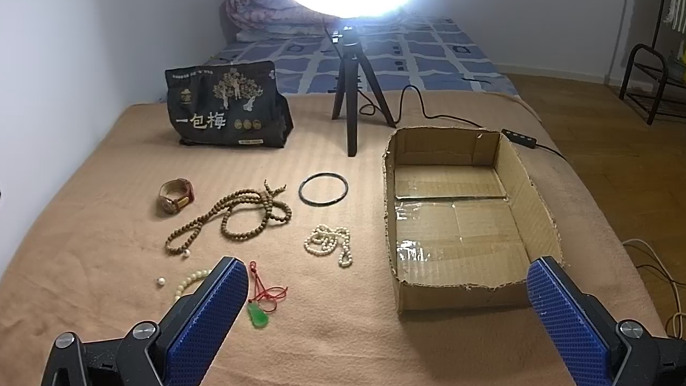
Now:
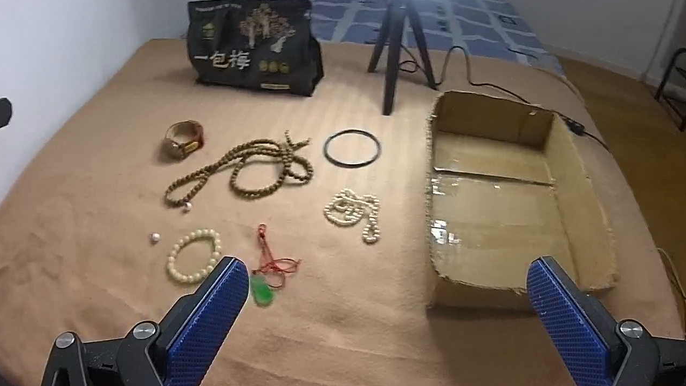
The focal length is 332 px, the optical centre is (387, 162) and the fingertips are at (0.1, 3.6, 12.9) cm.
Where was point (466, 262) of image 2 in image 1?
[430, 273]
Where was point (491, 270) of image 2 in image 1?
[453, 277]
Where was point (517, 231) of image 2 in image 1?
[475, 241]
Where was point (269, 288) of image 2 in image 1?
[264, 313]
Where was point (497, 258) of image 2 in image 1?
[458, 267]
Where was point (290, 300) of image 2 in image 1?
[283, 321]
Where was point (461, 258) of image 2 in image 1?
[425, 270]
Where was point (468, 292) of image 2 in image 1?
[428, 294]
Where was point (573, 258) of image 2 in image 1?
[529, 258]
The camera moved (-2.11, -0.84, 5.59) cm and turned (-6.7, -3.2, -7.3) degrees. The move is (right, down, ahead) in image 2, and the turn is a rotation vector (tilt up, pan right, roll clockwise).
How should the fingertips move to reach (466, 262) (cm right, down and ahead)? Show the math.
In image 1: (430, 273)
Lens distortion: too large to triangulate
Estimated depth ≈ 29.3 cm
Right of the camera ≈ 7.3 cm
Down from the camera ≈ 9.3 cm
From the fingertips = (right, down, depth) − fingertips = (7.3, 9.3, 29.3) − (0.1, 3.6, 12.9) = (7.2, 5.7, 16.4) cm
If I closed now, would that point be between the fingertips? no
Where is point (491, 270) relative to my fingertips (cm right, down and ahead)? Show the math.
In image 1: (453, 277)
Lens distortion: too large to triangulate
Estimated depth ≈ 28.7 cm
Right of the camera ≈ 9.6 cm
Down from the camera ≈ 10.1 cm
From the fingertips = (right, down, depth) − fingertips = (9.6, 10.1, 28.7) − (0.1, 3.6, 12.9) = (9.5, 6.5, 15.8) cm
If I closed now, would that point be between the fingertips? no
